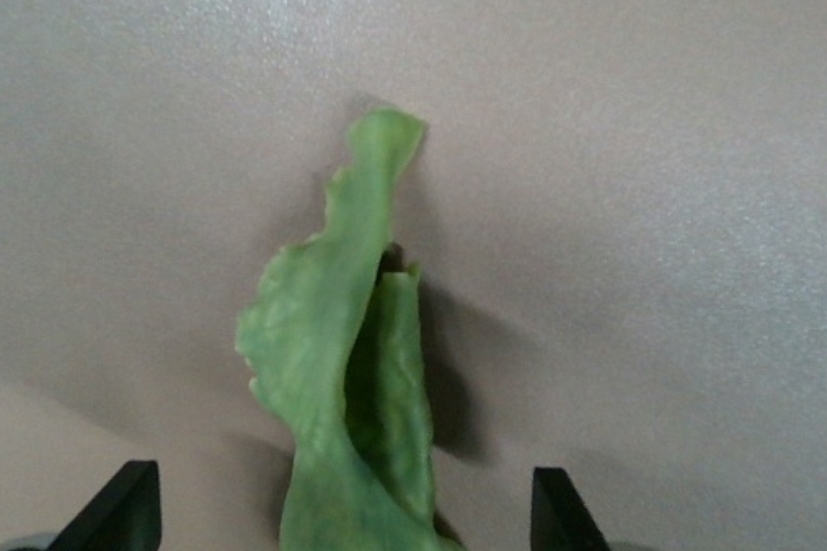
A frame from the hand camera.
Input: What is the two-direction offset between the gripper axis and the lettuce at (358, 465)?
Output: 0.4 cm right, 2.1 cm up
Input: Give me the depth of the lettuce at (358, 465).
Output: 13.3 cm
